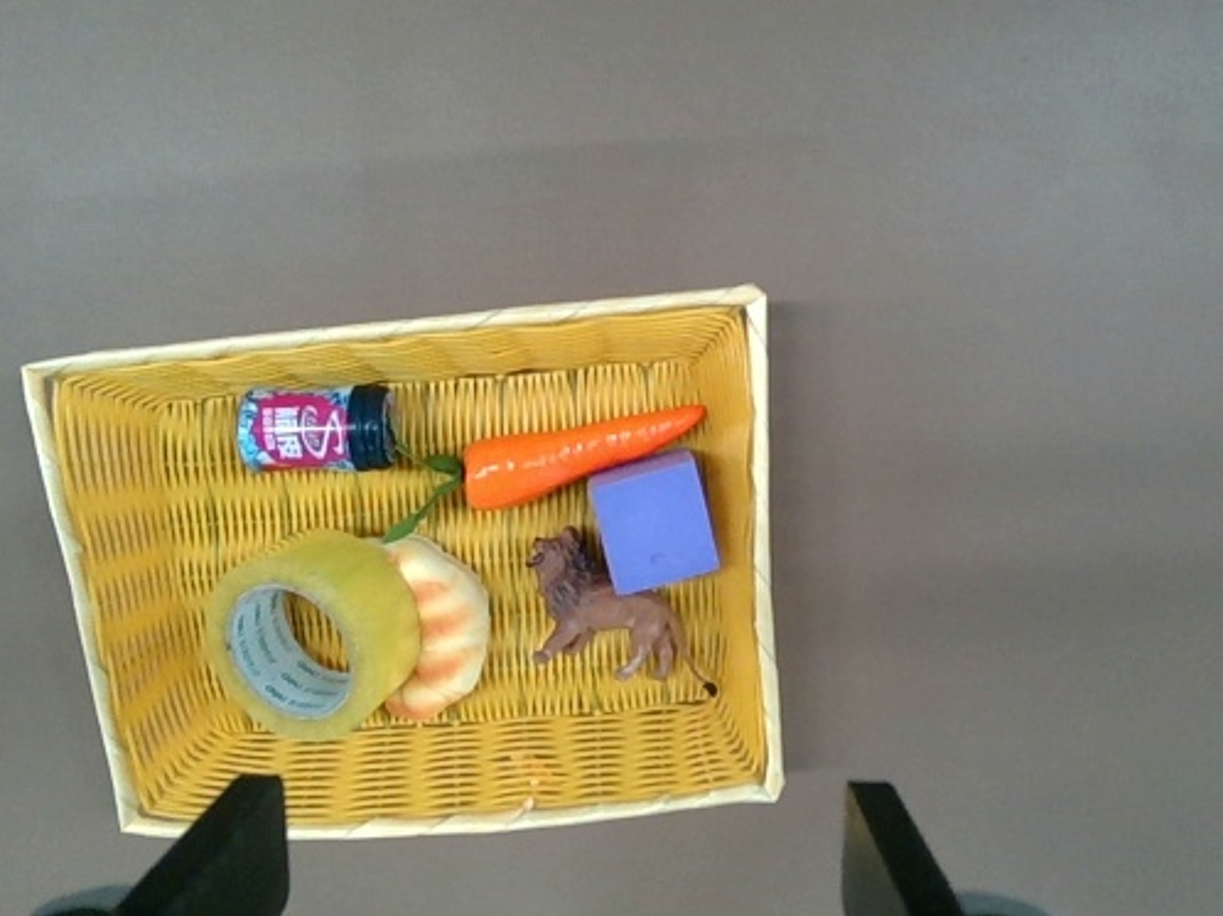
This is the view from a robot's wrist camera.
Q: To grab the yellow basket located at (158, 509), should the gripper move toward the left or right side of the image?
A: left
Q: If the camera swivels sideways, in which direction, right or left, does the yellow basket located at (158, 509) get centred before it is lost?
A: left
Q: Suppose a life-size photo of the purple block located at (649, 504) is scaled to the real-world size of the yellow basket located at (158, 509). Does it get enlarged?
A: yes
